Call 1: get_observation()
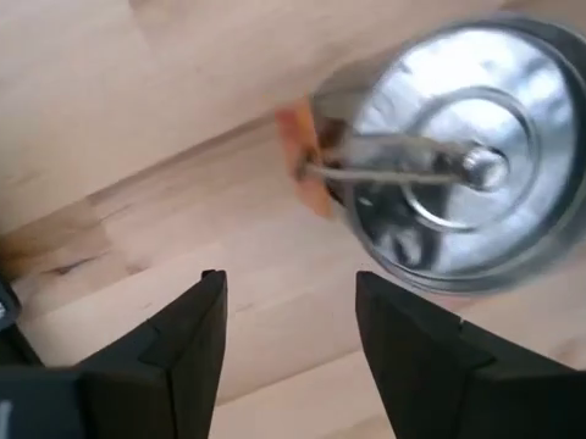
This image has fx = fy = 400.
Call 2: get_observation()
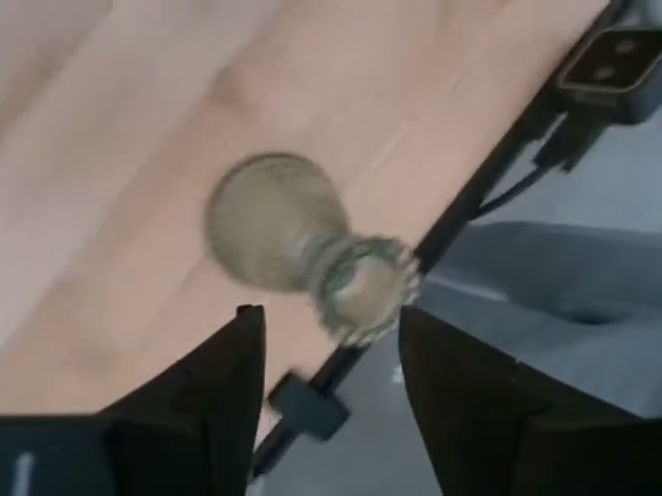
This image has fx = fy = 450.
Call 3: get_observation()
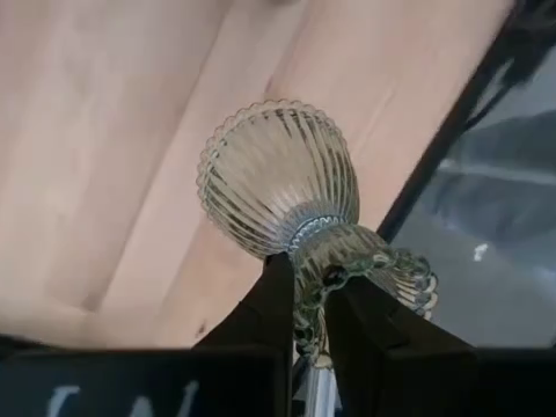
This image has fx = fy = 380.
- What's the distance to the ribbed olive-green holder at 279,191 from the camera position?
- 12.0 cm
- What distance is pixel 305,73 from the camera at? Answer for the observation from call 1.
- 18.3 cm
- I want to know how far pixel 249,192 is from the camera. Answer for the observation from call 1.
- 19.5 cm
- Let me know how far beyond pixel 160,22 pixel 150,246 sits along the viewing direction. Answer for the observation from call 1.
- 2.7 cm
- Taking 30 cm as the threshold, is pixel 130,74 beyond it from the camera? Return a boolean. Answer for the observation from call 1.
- False
